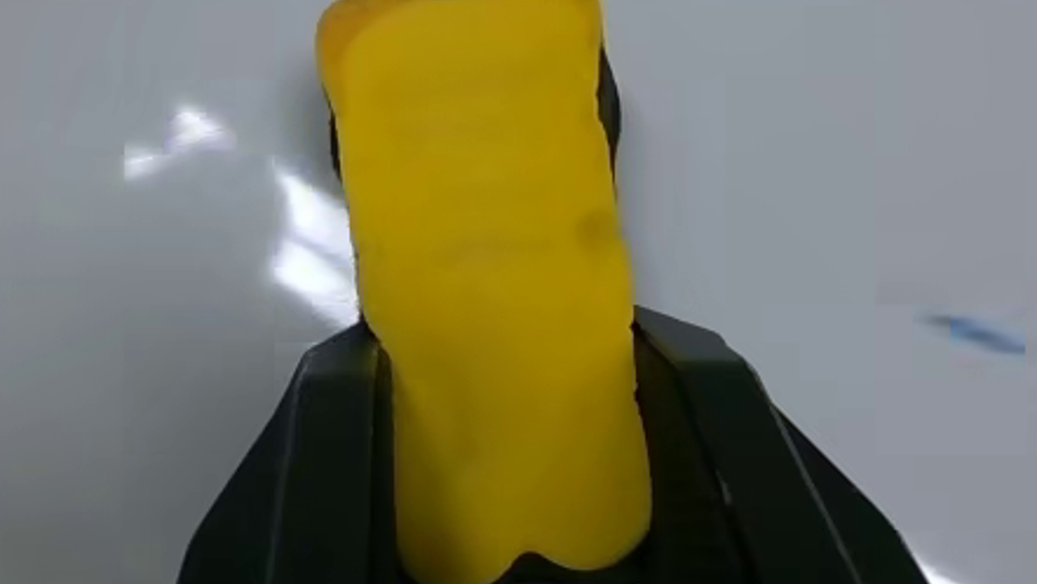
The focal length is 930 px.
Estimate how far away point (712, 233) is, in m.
0.12
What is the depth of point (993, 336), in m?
0.11
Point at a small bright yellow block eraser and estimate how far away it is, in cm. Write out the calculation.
Position in the image: (496, 284)
Opposite edges: (363, 299), (627, 259)
Size in the image = √((627 - 363)² + (299 - 259)²) = 267 px
Physical size ≈ 2.8 cm
Distance from the camera = focal length · physical size / size in the image = 930 · 2.8 / 267 = 9.8 cm
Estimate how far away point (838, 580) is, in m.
0.06
